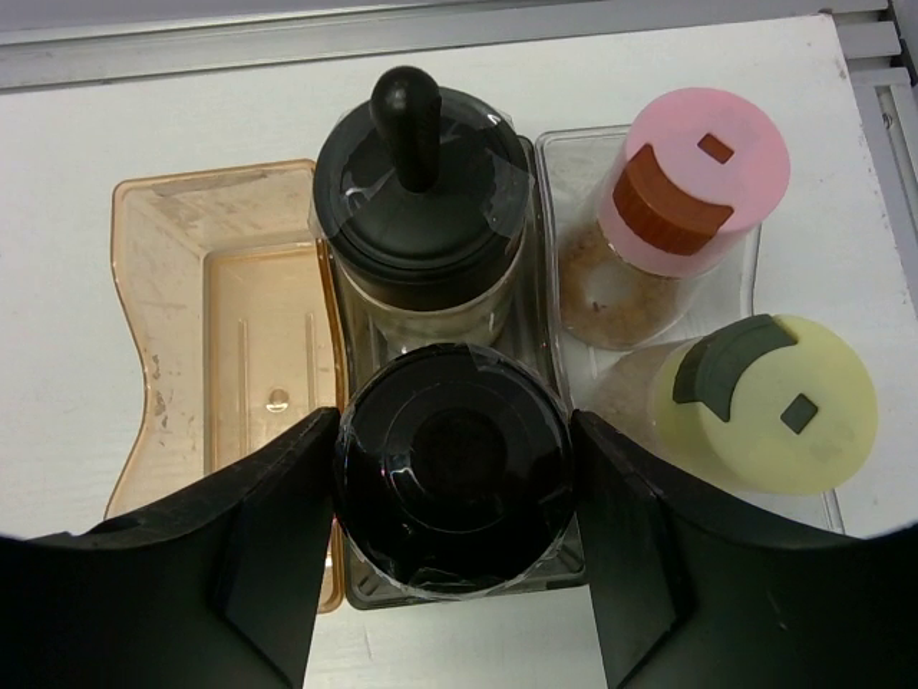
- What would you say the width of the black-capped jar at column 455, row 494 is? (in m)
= 0.051
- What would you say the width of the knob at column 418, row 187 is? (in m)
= 0.014
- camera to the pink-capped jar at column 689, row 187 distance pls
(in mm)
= 153
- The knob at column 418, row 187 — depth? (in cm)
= 14.9
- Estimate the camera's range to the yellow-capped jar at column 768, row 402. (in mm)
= 140
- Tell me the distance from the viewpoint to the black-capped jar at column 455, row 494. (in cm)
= 11.6
